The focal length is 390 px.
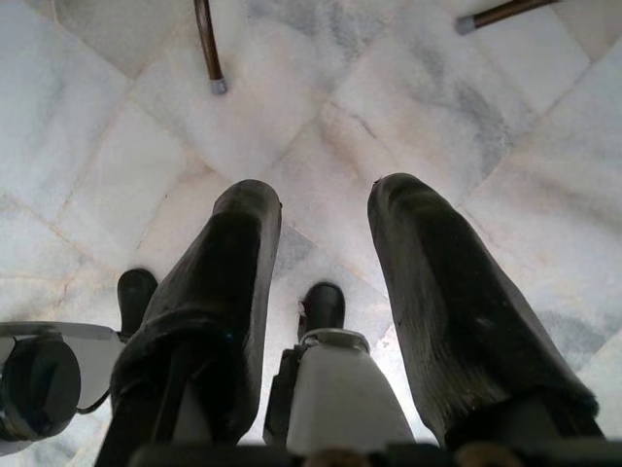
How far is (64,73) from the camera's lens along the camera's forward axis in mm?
662

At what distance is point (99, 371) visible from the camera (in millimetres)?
405

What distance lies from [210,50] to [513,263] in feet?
1.937

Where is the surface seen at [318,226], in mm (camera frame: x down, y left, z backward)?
(-7, -9, -655)

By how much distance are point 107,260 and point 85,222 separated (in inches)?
2.98

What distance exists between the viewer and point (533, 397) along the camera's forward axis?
0.225 ft

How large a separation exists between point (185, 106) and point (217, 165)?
0.113 m

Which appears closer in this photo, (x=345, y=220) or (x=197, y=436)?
(x=197, y=436)

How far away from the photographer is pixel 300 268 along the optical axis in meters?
0.660

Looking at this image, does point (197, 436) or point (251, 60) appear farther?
point (251, 60)

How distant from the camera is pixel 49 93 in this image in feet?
2.182

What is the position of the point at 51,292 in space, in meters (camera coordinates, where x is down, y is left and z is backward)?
(0.108, 0.458, -0.682)

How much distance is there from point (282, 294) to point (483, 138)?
0.419m

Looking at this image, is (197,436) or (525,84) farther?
(525,84)

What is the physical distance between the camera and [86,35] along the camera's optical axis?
0.658 m

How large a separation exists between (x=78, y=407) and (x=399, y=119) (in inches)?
22.63

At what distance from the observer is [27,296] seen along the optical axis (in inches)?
26.97

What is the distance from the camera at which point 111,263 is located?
67.2cm

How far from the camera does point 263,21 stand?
0.644 m

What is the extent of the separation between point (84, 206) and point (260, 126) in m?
0.334

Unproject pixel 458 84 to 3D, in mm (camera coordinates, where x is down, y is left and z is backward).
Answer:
(-237, -236, -635)
